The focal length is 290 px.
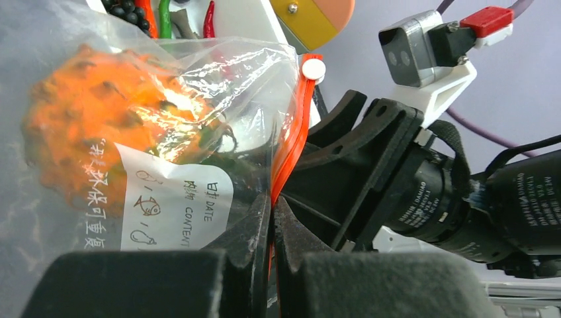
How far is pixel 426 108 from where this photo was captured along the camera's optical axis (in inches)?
6.48

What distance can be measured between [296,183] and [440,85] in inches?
4.09

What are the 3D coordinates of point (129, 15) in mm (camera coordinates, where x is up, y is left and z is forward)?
(218, 217, 422)

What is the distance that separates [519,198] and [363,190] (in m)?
0.09

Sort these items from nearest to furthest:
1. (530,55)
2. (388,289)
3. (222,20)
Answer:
(388,289) < (222,20) < (530,55)

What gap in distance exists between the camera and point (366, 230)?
0.564ft

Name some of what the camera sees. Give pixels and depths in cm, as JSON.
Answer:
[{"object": "red plug", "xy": [487, 20], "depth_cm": 15.2}, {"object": "black motor", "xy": [431, 199], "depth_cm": 17.8}]

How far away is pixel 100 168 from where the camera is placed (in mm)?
128

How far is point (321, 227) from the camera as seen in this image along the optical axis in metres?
0.17

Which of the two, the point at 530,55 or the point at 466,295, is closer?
the point at 466,295

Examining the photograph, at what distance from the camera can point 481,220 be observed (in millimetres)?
186

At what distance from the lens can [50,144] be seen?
0.13 meters

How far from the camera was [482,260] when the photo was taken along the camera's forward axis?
206mm

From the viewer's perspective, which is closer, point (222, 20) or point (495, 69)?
point (222, 20)

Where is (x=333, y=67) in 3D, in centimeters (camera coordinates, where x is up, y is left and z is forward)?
(28.3, -17.4, 86.3)

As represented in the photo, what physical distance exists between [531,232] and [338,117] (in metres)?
0.13

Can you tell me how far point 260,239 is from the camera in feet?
0.28

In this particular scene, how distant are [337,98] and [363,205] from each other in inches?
29.58
